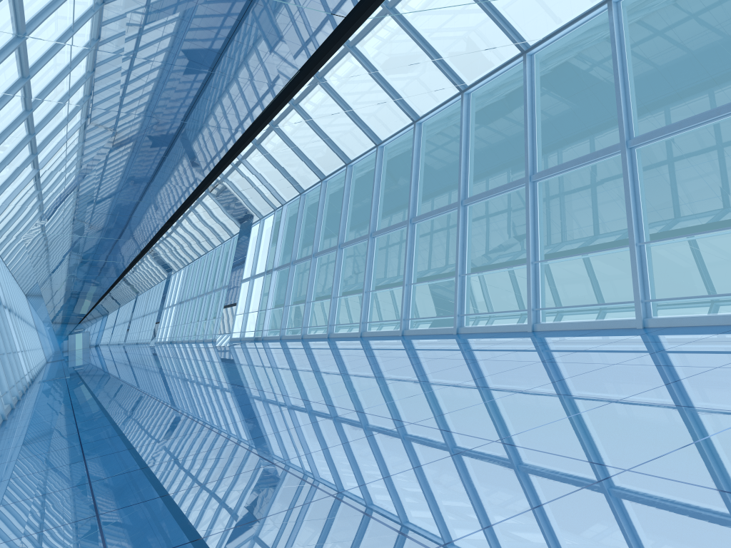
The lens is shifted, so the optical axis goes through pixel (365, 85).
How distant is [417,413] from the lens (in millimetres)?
4537

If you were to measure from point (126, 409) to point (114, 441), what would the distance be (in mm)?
2546

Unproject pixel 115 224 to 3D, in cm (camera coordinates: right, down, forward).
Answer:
(-692, 383, 1671)

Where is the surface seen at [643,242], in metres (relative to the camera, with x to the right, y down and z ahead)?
(3.48, 1.96, 7.57)

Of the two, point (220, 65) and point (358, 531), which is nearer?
point (358, 531)

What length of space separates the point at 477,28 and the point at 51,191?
1032 centimetres

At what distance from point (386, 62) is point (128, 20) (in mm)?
3364

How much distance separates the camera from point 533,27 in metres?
9.17

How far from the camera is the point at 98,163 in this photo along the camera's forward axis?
1119 centimetres

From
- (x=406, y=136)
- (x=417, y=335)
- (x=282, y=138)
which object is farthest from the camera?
(x=406, y=136)

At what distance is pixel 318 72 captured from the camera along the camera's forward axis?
752cm

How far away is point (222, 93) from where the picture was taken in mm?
8043

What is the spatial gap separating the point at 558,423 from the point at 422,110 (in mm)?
9442

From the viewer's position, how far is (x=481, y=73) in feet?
36.8

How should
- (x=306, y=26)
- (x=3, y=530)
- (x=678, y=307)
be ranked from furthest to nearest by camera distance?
(x=678, y=307)
(x=306, y=26)
(x=3, y=530)

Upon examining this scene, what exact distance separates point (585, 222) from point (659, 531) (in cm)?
4929

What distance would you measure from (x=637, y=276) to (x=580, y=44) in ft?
165

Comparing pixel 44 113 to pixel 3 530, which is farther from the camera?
pixel 44 113

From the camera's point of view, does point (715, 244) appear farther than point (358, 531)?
Yes

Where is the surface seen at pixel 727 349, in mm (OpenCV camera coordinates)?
(2974, 2164, 4961)

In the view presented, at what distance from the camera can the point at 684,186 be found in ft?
170

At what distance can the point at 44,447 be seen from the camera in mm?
5937

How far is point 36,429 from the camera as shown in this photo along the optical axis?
7.39m
